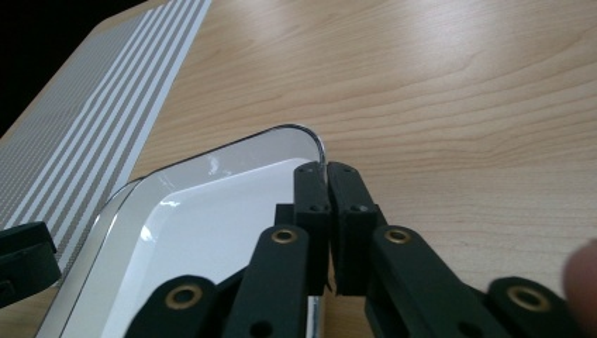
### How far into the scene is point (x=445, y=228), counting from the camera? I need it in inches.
Approx. 5.4 inches

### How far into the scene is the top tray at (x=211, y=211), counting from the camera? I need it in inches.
Approx. 7.4 inches

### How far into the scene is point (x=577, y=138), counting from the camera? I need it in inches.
Approx. 5.4 inches

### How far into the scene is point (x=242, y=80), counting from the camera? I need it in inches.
Approx. 10.7 inches

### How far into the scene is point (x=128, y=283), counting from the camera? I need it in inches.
Approx. 7.4 inches

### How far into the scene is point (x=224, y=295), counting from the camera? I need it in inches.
Approx. 2.4 inches

